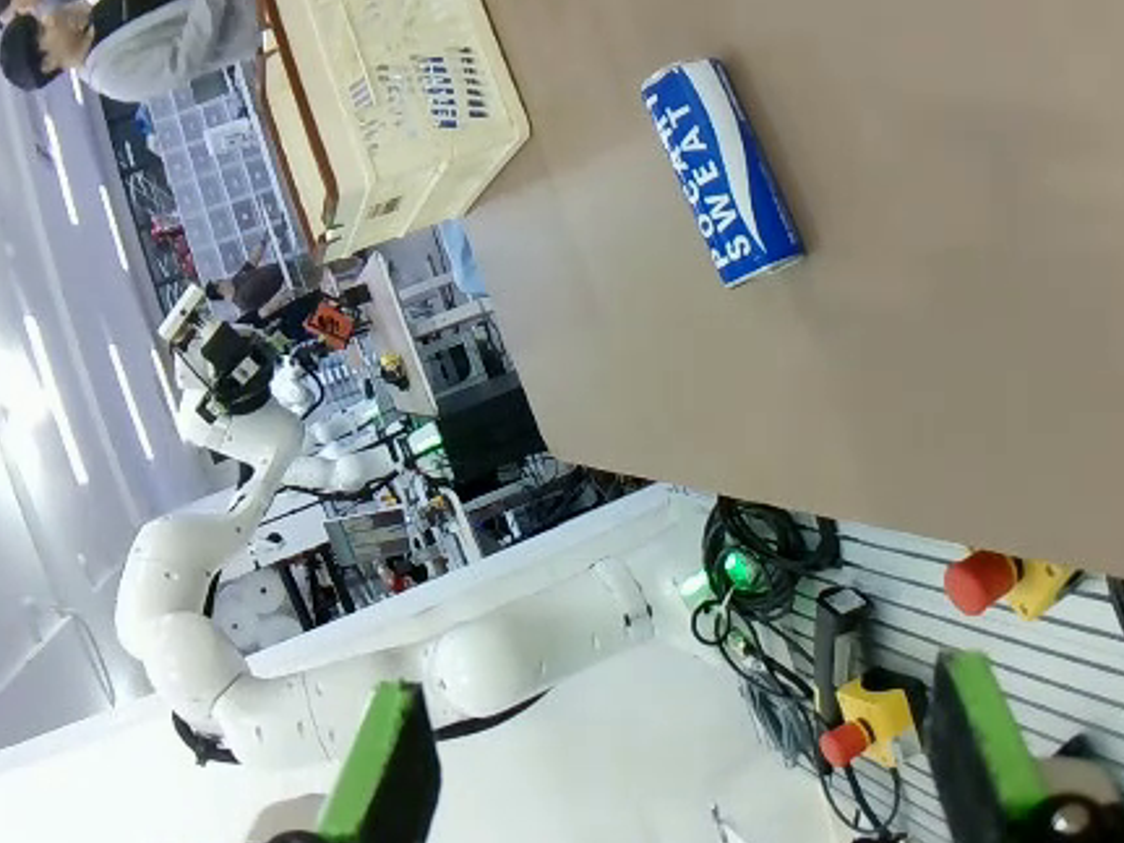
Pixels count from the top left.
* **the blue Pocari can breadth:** 0.048 m
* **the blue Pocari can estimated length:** 0.127 m
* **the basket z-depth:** 0.794 m
